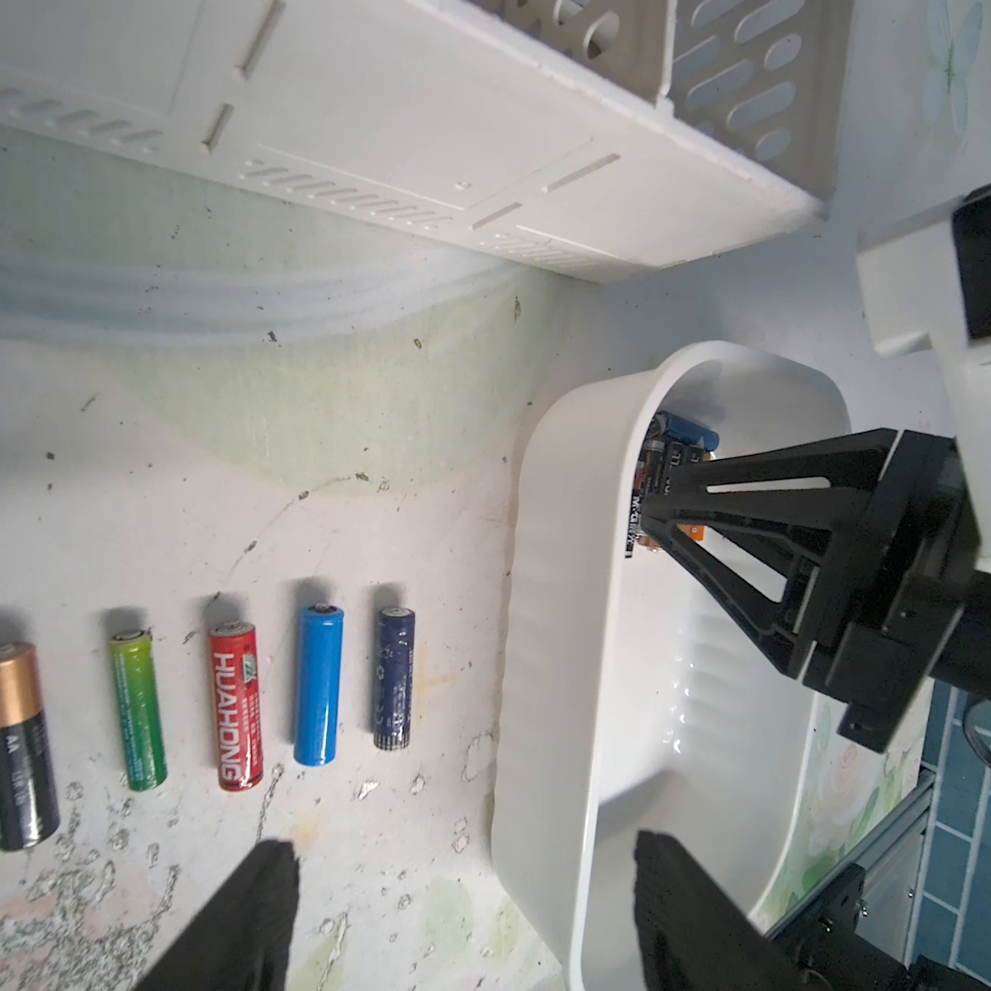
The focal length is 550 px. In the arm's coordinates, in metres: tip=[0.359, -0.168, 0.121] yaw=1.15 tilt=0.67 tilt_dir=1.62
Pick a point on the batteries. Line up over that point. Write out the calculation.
Batteries: at (235, 705)
Going straight down, the gripper lands at: (274, 637)
Gap right in the image ≈ -0.016 m
Gap up in the image ≈ -0.013 m
Image right, in the arm's axes = (cos(yaw), sin(yaw)) = (cos(1.15), sin(1.15)) = (0.408, 0.913)
Image up, in the arm's axes = (-sin(yaw), cos(yaw)) = (-0.913, 0.408)
Move = gap right * image right + gap up * image up = -0.016 * (0.408, 0.913) + (-0.013) * (-0.913, 0.408) = (0.005, -0.020) m
Target = tip + move = (0.359, -0.168) + (0.005, -0.020) = (0.364, -0.188) m
Distance to move = sqrt(0.005^2 + (-0.020)^2) = 0.021 m
Lined up to begin with (within 0.02 m)? 0.021 >= 0.02, so no
